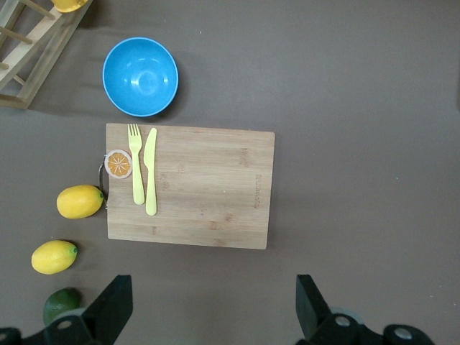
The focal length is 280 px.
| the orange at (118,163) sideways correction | left: 213 millimeters |
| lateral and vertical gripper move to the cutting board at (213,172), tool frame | left: 28 millimeters; up: 34 millimeters |
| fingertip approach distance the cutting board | 386 millimeters |
